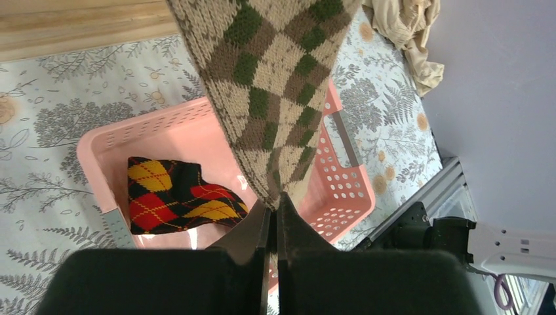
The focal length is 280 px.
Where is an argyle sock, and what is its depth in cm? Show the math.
Location: (176, 203)
Endpoints: (128, 195), (237, 195)
Size in the image = 237 - 128 = 109 px
True size ~ 12.1 cm
Depth = focal length * true size / size in the image = 280 * 12.1 / 109 = 31.1 cm
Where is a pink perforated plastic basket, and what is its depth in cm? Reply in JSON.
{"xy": [176, 132], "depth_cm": 33.4}
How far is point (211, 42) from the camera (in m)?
0.07
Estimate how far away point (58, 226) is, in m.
0.27
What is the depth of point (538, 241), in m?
0.34
